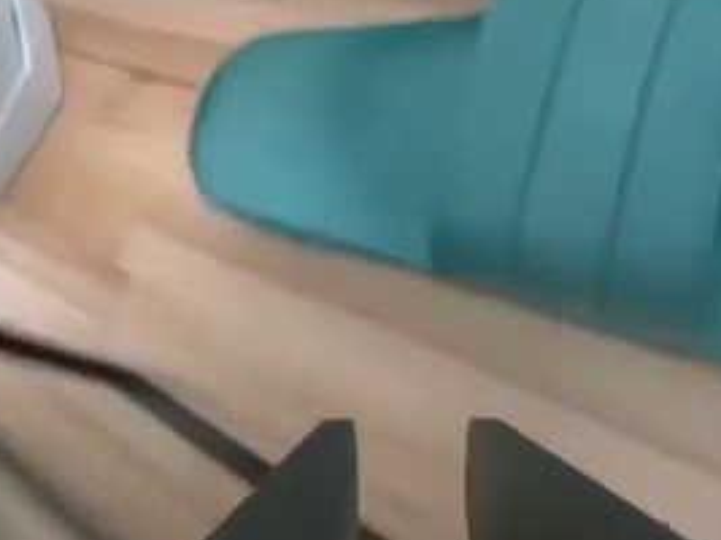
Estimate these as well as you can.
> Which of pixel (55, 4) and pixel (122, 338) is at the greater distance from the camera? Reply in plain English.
Measured from the camera, the farther of pixel (55, 4) and pixel (122, 338) is pixel (55, 4).
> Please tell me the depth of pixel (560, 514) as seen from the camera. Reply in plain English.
Measured from the camera, pixel (560, 514) is 3.1 in away.
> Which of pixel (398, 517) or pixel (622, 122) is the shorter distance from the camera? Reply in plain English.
Between pixel (398, 517) and pixel (622, 122), the one closer to the camera is pixel (622, 122).
